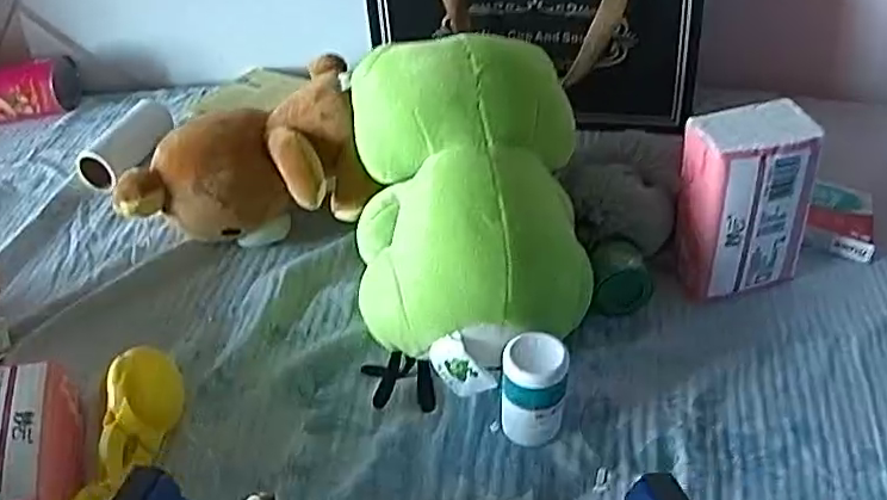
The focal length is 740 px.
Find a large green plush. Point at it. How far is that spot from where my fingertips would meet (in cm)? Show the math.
Where the fingertips would meet: at (401, 489), depth ≈ 12.9 cm
Large green plush: at (466, 123), depth ≈ 40.7 cm
Ahead = object depth - fingertip depth = 40.7 - 12.9 = 27.8 cm
Right of the fingertips ≈ 3.9 cm
Down from the fingertips ≈ -12.9 cm
Total distance = √(ahead² + right² + down²) = √(27.8² + 3.9² + (-12.9)²) = 30.9 cm
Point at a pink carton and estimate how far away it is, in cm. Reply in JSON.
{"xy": [751, 161], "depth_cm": 38.9}
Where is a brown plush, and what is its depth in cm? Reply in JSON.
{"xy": [228, 172], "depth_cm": 48.0}
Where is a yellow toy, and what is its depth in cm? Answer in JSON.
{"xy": [142, 414], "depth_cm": 39.7}
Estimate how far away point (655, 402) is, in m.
0.41
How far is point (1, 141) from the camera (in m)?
0.75
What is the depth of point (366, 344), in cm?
46.1
